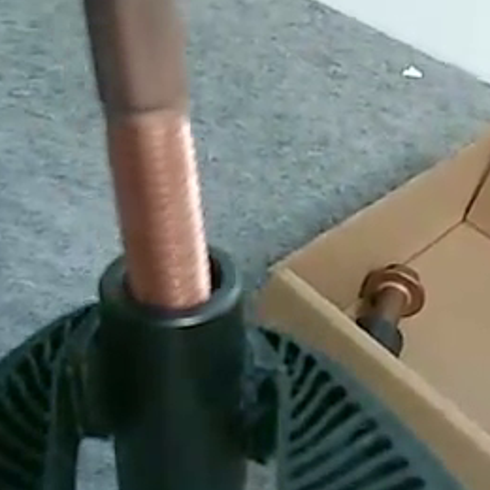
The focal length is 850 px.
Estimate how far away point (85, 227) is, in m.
0.311
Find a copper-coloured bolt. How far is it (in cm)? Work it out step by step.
Position in the image: (391, 291)
Endpoints: (361, 291), (412, 315)
Apparent size = √((412 − 361)² + (315 − 291)²) = 56 px
Actual size ≈ 1.9 cm
Distance = focal length × actual size / apparent size = 850 × 1.9 / 56 = 28.8 cm
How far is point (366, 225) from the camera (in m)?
0.274
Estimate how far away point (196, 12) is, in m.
0.467
